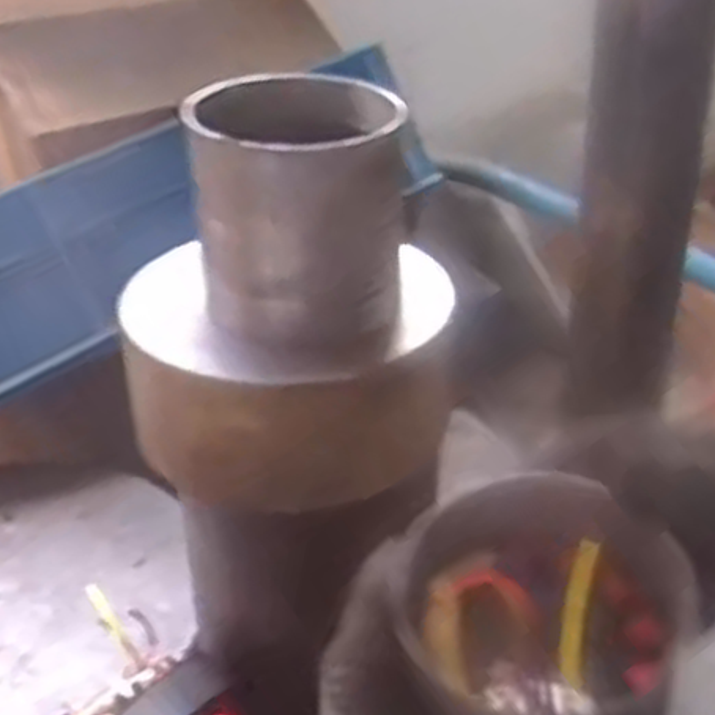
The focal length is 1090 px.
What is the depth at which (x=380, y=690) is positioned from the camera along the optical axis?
342 mm

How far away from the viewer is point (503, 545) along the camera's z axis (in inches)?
15.67

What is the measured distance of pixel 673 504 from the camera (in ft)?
1.121

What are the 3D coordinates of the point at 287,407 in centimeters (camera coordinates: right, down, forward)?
(-2.7, 2.0, 45.3)

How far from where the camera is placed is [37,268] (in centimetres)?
74.6

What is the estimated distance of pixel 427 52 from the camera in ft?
3.986

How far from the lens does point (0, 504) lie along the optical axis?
0.766 m

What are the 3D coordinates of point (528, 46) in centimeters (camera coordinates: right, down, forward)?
(18.9, -34.3, 117.7)

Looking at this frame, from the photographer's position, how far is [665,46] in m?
0.514

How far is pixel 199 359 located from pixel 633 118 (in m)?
0.249

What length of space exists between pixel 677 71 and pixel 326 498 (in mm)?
269

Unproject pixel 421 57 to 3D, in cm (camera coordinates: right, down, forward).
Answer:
(7.4, -33.8, 122.0)

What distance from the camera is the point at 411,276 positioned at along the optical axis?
0.531m

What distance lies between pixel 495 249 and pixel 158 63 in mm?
512

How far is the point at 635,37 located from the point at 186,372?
0.267 metres

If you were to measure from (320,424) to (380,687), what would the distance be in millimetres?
140

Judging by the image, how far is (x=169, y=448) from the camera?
0.497 meters

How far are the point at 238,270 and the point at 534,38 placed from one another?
31.52 inches
